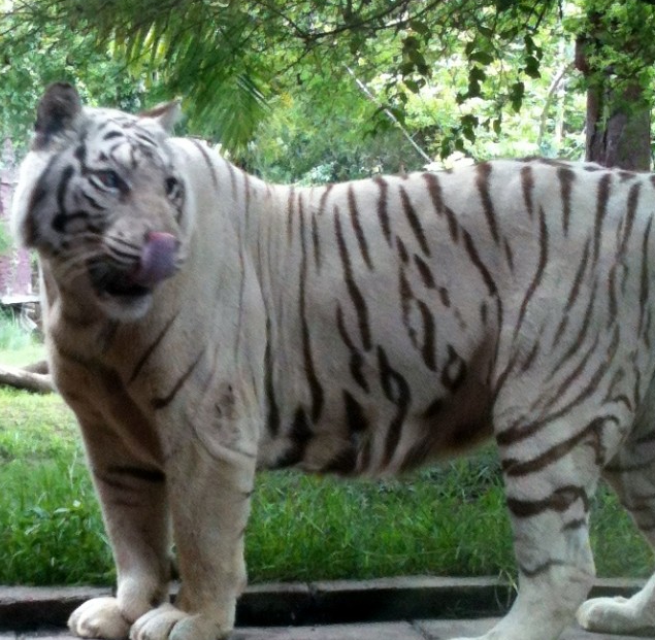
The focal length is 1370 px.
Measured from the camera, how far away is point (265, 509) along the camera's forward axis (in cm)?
486

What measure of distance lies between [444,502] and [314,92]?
2443 mm

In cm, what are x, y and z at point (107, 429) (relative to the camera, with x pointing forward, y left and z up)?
(388, 62, -31)

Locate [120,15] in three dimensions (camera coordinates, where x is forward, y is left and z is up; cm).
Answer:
(527, 79, 115)

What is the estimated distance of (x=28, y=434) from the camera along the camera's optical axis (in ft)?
22.6

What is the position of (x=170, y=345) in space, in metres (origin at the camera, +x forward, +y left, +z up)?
(3.62, 0.41, -0.07)

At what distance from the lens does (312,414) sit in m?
3.88

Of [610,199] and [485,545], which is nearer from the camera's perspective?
[610,199]

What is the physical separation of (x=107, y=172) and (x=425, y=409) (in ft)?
3.65

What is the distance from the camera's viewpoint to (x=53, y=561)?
437cm

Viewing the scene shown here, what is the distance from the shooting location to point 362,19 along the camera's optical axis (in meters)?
5.49

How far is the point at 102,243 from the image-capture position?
3453 mm

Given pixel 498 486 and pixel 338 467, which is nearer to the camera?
pixel 338 467

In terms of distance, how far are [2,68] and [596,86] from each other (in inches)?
116

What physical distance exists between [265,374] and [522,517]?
817 millimetres

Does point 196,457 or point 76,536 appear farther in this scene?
point 76,536

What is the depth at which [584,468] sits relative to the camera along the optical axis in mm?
3611

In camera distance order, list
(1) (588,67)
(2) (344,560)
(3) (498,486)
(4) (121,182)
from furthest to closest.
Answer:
(1) (588,67) → (3) (498,486) → (2) (344,560) → (4) (121,182)

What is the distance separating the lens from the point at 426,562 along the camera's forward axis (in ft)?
14.5

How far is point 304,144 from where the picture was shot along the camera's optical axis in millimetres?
13544

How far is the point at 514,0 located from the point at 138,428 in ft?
8.64

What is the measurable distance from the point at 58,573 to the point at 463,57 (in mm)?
3473

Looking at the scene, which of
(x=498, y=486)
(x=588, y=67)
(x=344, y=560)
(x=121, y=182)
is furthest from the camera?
(x=588, y=67)
